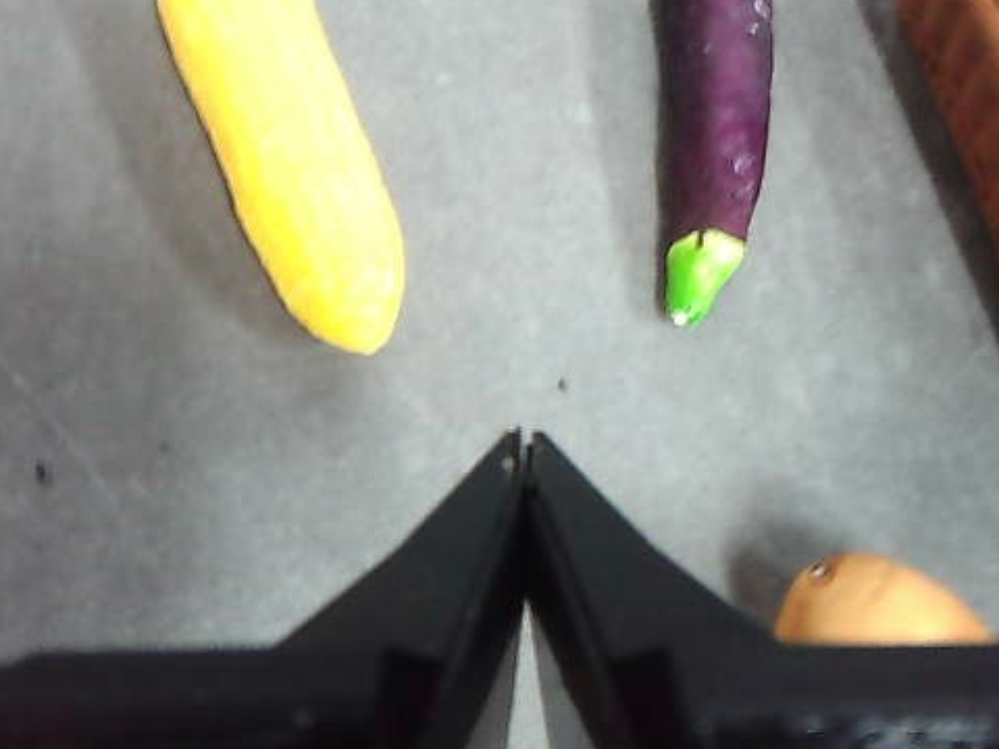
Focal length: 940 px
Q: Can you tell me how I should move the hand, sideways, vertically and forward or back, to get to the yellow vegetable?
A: 6.7 cm to the left, 2.0 cm up, 13.9 cm forward
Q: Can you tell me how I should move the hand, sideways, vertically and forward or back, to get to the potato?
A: 9.4 cm to the right, 9.9 cm down, 9.2 cm forward
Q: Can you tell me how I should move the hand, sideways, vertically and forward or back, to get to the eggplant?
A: 6.7 cm to the right, 0.9 cm up, 21.7 cm forward
